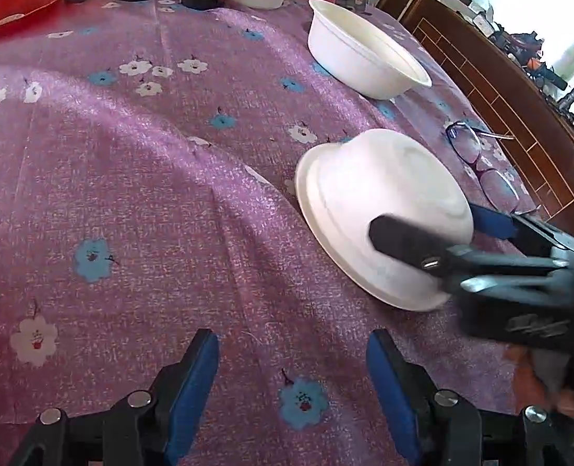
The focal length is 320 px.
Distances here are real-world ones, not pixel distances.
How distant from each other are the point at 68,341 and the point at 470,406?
0.501 feet

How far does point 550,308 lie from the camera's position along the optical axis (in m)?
0.091

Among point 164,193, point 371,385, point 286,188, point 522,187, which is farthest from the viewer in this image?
point 522,187

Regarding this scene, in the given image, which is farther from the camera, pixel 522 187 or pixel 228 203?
pixel 522 187

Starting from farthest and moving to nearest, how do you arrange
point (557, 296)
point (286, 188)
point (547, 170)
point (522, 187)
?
1. point (547, 170)
2. point (522, 187)
3. point (286, 188)
4. point (557, 296)

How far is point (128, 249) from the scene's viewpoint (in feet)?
0.477

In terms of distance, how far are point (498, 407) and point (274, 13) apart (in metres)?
0.502

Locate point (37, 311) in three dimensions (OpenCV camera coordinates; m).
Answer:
(-0.116, 0.034, 0.112)

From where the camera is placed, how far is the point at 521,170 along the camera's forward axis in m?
0.791

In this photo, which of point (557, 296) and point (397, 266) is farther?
point (397, 266)

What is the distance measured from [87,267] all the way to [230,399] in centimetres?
9.2

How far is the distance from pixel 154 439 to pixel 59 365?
0.273ft

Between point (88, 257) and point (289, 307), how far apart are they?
0.342 feet

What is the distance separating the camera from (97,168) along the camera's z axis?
16.2 cm

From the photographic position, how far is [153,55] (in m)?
0.234

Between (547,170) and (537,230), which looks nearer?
(537,230)

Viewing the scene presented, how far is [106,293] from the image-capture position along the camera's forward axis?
0.427ft

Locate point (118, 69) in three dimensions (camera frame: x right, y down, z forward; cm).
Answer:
(-13.7, -13.5, 21.1)

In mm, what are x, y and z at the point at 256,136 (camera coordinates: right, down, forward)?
(-22, -68, 218)

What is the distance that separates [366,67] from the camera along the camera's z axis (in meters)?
0.254

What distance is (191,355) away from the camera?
0.091 m

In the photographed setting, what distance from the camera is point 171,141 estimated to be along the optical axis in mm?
180

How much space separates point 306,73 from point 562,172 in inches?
34.08
